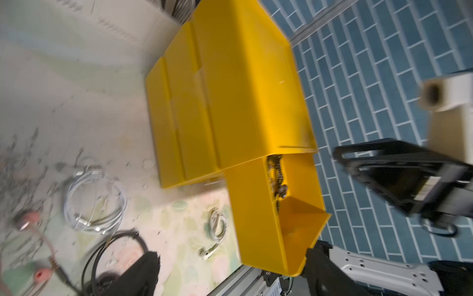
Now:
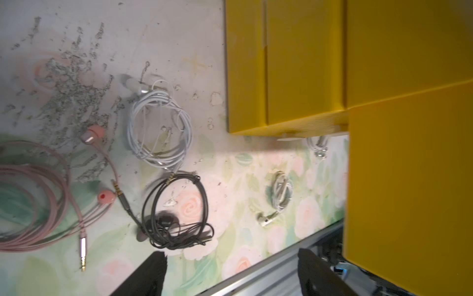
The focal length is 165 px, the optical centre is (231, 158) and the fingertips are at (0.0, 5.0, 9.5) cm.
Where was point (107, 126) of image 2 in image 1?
[42, 210]
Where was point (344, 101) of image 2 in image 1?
[219, 166]
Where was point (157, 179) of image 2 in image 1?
[96, 244]
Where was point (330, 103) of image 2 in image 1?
[213, 167]
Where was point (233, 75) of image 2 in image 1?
[159, 145]
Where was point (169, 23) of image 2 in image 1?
[100, 116]
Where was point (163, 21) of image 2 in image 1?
[94, 115]
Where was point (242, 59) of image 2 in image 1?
[164, 134]
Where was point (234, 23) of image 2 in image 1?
[155, 108]
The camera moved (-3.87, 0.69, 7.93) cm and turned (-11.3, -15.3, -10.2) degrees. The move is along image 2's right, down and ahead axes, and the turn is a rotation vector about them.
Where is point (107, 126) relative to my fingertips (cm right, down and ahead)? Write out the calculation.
In image 1: (42, 210)
Lens distortion: small, but non-square pixels can throw off triangulation
Depth ≈ 16.4 cm
Right of the camera ≈ -12.3 cm
Down from the camera ≈ -3.0 cm
Offset = (right, down, depth) − fingertips = (-12.3, -3.0, 16.4) − (0.0, 5.0, 9.5) = (-12.3, -8.0, 6.9) cm
Between the fingers? no
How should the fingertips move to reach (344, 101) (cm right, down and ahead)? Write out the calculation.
In image 1: (219, 166)
Lens distortion: small
Corrected for the turn = (219, 166) rotated by (11.3, 15.3, 10.2) degrees = (265, 135)
Disparity in x = 265 − 344 = -79 px
Pixels from centre = 265 − 231 = 34 px
Depth = (focal length × move right − pixels from centre × move ahead) ÷ disparity = (165 × (-3.87) − 34 × 7.93) ÷ (-79) = (-638.55 − 269.62) ÷ (-79) = -908.17 ÷ (-79) = 11.5 cm
Right of the camera ≈ 7.9 cm
Down from the camera ≈ -3.7 cm
Offset = (right, down, depth) − fingertips = (7.9, -3.7, 11.5) − (0.0, 5.0, 9.5) = (7.9, -8.7, 2.0) cm
Between the fingers? no
